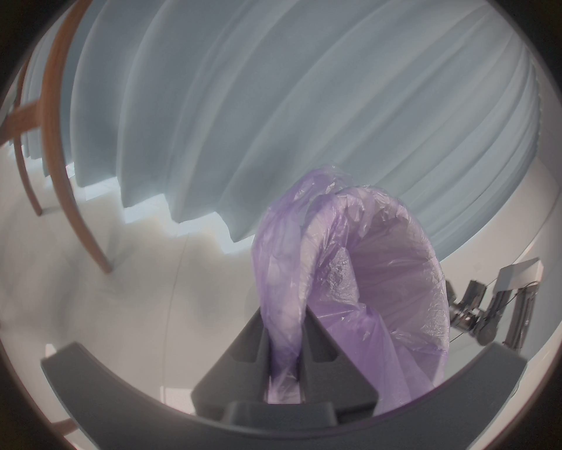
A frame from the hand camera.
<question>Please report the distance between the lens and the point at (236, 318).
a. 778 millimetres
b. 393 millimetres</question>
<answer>b.</answer>
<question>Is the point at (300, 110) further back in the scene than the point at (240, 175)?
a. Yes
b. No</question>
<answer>b.</answer>
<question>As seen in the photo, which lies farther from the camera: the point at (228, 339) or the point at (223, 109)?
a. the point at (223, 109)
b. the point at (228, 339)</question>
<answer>b.</answer>
